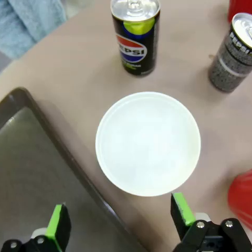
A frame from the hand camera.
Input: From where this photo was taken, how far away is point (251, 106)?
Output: 24.3 cm
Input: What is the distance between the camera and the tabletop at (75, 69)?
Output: 28.2 cm
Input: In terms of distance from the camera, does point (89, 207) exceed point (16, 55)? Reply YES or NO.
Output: NO
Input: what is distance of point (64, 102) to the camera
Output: 27.0 cm
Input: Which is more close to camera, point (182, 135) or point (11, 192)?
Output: Point (182, 135)
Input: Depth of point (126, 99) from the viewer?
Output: 20.9 cm
